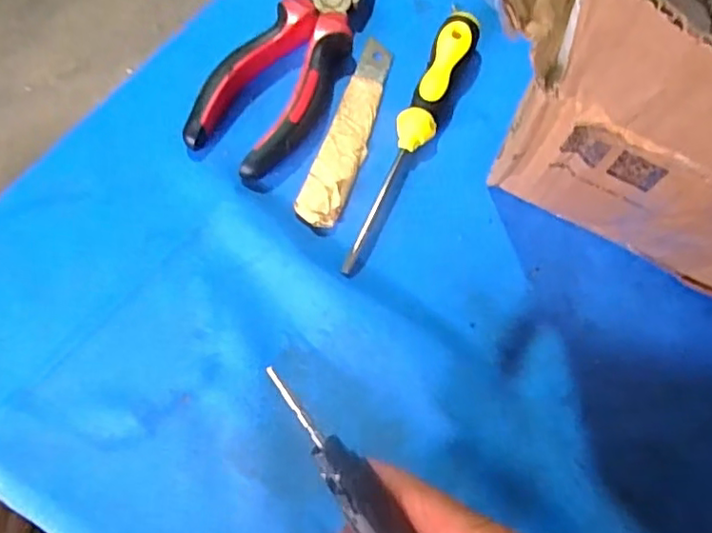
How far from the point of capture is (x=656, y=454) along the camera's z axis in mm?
282

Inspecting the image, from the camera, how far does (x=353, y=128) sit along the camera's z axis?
0.33 m

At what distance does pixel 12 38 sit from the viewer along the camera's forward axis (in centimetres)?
109.7

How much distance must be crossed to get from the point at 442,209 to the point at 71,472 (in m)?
0.21

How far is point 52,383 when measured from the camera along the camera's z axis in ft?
0.92

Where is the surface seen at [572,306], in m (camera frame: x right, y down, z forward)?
(0.105, 0.020, 0.304)

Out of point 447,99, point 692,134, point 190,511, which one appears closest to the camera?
point 692,134

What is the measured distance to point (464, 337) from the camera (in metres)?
0.29

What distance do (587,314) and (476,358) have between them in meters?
0.06

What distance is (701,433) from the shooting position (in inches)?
11.27

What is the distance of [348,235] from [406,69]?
10.8cm

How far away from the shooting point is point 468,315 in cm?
29.9

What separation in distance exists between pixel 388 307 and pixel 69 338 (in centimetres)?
14.7

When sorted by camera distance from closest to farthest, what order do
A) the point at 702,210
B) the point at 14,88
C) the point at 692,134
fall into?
the point at 692,134 → the point at 702,210 → the point at 14,88

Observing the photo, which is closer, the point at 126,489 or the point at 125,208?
the point at 126,489

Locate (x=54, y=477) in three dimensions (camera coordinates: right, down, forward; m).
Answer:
(-0.129, 0.090, 0.267)

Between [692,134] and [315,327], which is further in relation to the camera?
[315,327]

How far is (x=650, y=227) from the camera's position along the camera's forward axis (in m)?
0.28

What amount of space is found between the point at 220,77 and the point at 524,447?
23.2 cm

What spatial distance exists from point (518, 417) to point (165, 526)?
15.9cm

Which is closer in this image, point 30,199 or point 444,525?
point 444,525

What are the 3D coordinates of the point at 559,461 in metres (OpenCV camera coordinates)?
(0.089, 0.085, 0.274)

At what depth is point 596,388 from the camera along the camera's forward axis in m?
0.29
